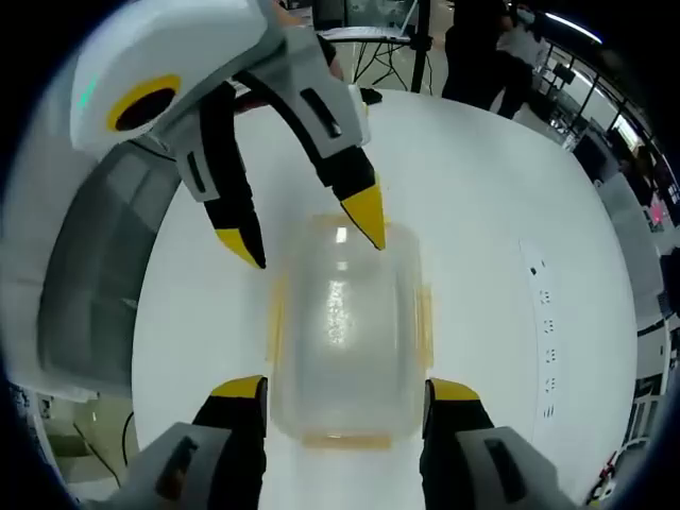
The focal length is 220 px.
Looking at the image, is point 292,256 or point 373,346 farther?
point 292,256

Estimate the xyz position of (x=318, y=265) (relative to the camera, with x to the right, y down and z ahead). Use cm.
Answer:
(-2.6, -0.7, 24.9)

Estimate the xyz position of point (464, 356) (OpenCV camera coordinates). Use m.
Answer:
(0.133, 0.092, 0.204)

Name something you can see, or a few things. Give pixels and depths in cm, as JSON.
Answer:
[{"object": "container", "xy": [345, 328], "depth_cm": 22.2}]

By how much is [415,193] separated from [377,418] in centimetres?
28.0

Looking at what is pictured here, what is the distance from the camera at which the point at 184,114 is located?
0.253 ft

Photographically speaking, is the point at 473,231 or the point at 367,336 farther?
the point at 473,231

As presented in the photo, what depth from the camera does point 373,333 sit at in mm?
219

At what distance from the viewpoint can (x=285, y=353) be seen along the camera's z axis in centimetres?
21.4

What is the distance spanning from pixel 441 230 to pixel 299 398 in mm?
257

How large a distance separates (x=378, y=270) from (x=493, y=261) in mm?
157

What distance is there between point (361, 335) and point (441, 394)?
141 mm

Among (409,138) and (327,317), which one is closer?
(327,317)

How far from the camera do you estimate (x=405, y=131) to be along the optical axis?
345mm

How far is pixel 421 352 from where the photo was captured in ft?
0.688

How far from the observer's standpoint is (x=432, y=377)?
0.653 feet

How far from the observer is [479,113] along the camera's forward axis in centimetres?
40.3

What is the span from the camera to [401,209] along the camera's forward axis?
0.274 metres
